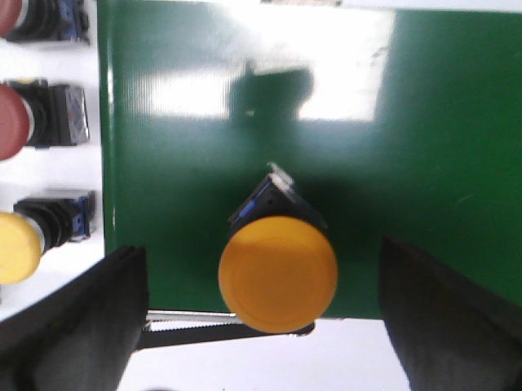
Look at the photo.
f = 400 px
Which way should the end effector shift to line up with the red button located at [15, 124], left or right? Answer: It's left for the red button located at [15, 124].
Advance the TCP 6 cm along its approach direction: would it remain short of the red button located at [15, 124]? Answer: Yes
